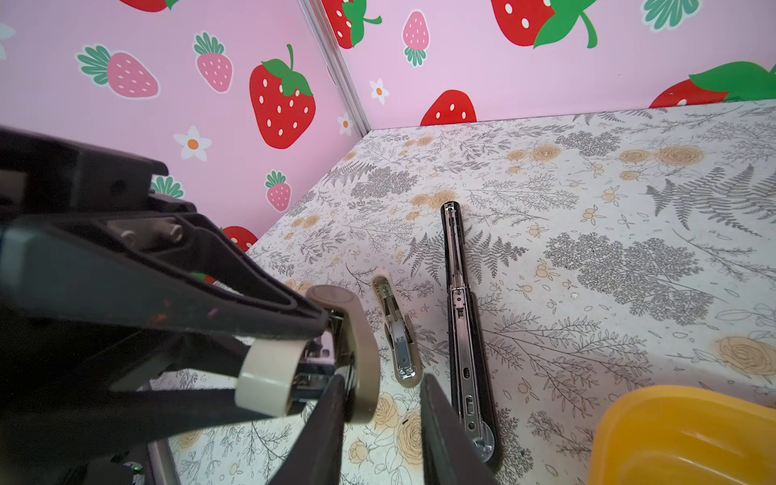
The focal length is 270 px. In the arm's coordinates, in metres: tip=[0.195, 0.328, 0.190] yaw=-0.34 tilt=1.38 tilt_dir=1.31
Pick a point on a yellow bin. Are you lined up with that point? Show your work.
Yellow bin: pixel (677, 435)
Where the gripper would land, going straight down: (380, 391)
Error right in the image: about 0.130 m
Error up in the image: about 0.013 m (measured parallel to the ground, though from here the point appears below the landing spot)
Image right, in the arm's axes = (cos(yaw), sin(yaw)) = (cos(-0.34), sin(-0.34)) = (0.943, -0.333)
Image up, in the arm's axes = (-sin(yaw), cos(yaw)) = (0.333, 0.943)
Move = error right * image right + error up * image up = 0.130 * (0.943, -0.333) + 0.013 * (0.333, 0.943) = (0.127, -0.031) m
Goal = tip + move = (0.195, 0.328) + (0.127, -0.031) = (0.322, 0.297) m
Length of the move = sqrt(0.127^2 + (-0.031)^2) = 0.131 m
Lined up (within 0.02 m)? 0.131 >= 0.02, so no
